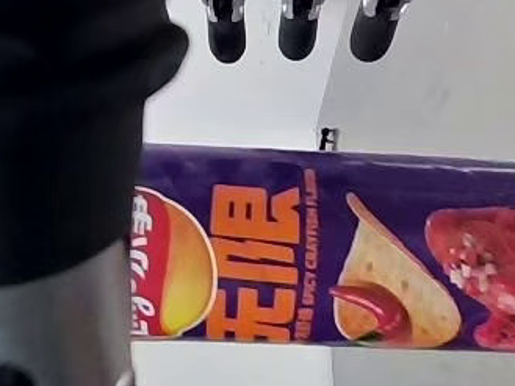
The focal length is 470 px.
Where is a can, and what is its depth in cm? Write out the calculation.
Pixel: (260, 244)
Endpoints: (407, 348), (414, 157)
Apparent span = sqrt((414 - 407)**2 + (348 - 157)**2) = 191 px
Physical span ~ 5.5 cm
Distance = focal length * physical span / apparent span = 470 * 5.5 / 191 = 13.5 cm
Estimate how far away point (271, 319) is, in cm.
12.6
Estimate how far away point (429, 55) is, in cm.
38.7
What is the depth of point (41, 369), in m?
0.068
